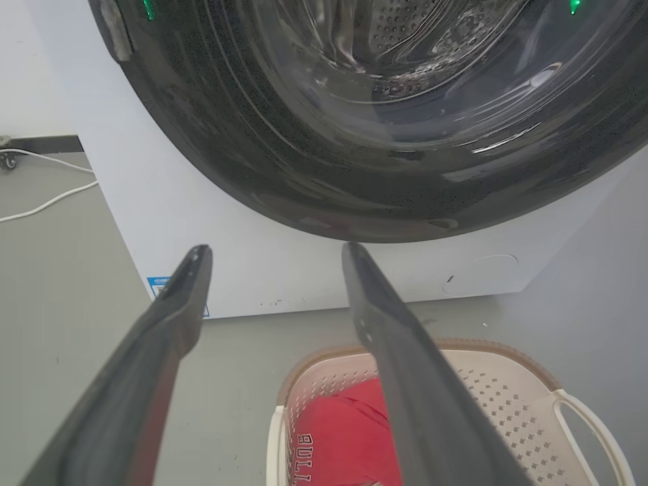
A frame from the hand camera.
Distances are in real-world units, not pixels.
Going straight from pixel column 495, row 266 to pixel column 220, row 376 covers 45 centimetres.
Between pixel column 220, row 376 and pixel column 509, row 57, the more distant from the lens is pixel column 220, row 376.
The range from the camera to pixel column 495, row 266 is 53 centimetres.
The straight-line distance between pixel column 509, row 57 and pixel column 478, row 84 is 3 centimetres.
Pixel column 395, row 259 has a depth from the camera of 47 centimetres.
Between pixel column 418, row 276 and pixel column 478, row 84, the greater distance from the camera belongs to pixel column 418, row 276.
